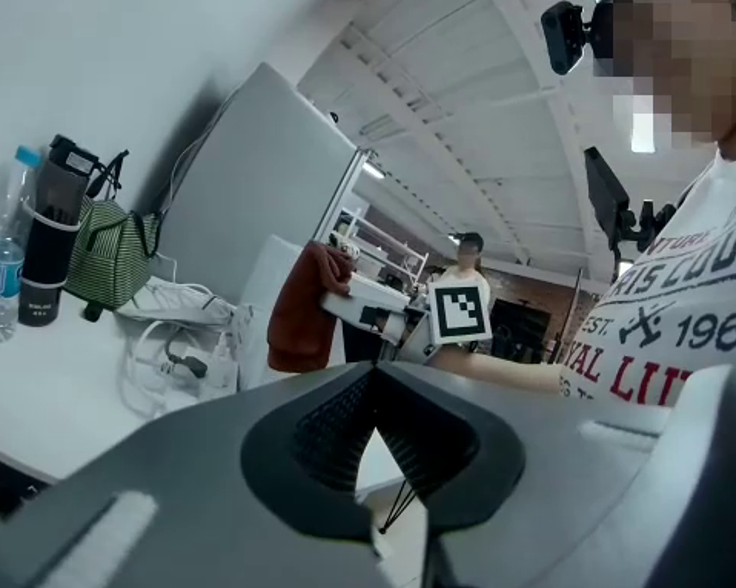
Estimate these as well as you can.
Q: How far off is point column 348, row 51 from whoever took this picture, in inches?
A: 59.4
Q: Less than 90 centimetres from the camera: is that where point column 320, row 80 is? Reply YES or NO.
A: NO.
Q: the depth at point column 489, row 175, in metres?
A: 2.688
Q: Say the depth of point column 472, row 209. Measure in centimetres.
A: 382.9
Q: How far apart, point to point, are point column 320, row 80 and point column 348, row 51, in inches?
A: 27.6
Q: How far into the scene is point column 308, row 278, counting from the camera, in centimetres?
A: 25.3
